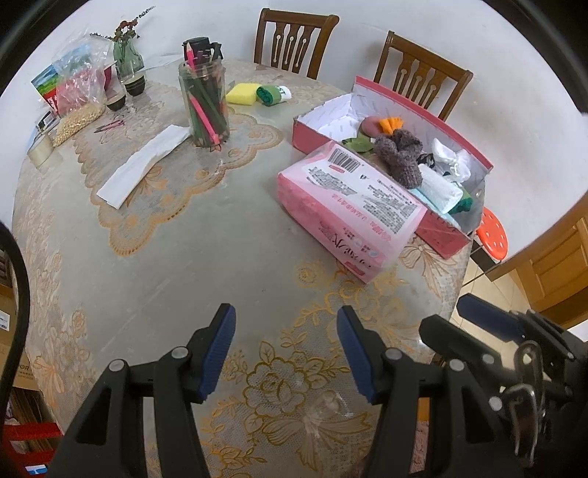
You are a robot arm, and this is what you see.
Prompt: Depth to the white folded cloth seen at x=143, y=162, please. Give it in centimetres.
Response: Somewhere near 26.6 cm.

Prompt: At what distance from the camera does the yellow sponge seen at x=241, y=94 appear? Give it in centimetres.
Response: That's 35.1 cm.

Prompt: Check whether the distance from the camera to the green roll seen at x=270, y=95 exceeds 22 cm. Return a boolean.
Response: True

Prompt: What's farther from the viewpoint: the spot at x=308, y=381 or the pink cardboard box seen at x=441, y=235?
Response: I think the pink cardboard box seen at x=441, y=235.

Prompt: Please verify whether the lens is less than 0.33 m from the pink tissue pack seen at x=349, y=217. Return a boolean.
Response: True

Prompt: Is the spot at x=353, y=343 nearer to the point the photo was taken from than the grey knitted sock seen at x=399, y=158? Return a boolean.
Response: True

